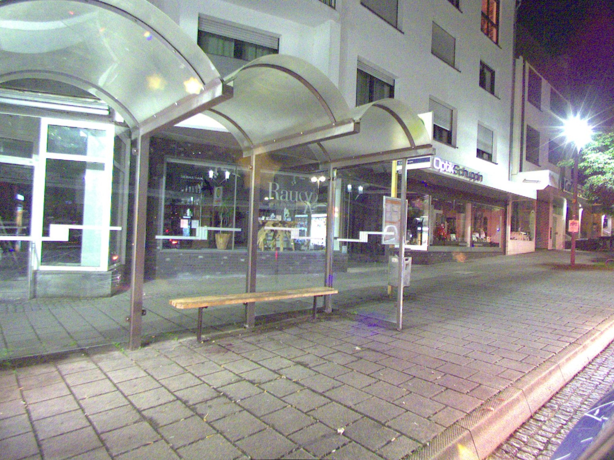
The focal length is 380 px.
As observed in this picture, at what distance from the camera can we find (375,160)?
548cm

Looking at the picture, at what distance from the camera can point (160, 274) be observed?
865 cm

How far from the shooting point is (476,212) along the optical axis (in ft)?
65.4

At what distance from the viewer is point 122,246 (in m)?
7.85

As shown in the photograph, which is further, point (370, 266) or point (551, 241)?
point (551, 241)

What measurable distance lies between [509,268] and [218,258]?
9.45m

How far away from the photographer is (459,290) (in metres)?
8.11

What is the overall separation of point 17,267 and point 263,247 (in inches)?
209

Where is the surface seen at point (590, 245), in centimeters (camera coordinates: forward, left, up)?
(2533, -1818, -99)

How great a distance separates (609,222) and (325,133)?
1673 inches

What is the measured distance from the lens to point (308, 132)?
14.1 feet

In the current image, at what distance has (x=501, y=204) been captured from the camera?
1843 centimetres

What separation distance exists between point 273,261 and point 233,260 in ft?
3.54

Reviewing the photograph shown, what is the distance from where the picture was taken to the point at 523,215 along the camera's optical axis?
2212cm

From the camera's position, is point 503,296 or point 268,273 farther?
point 268,273

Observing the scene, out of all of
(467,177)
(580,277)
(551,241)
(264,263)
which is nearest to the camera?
(264,263)

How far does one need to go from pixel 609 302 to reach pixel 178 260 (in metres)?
8.60

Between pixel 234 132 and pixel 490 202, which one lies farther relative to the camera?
pixel 490 202

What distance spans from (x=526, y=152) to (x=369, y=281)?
1462 cm

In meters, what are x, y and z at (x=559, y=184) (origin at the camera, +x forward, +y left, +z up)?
(18.63, -11.98, 2.09)

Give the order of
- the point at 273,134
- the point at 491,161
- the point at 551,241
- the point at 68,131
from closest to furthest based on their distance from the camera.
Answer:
the point at 273,134, the point at 68,131, the point at 491,161, the point at 551,241

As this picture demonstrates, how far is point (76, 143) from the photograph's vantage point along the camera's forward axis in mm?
7900

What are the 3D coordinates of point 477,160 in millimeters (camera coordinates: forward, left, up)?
(16407, -7210, 2827)
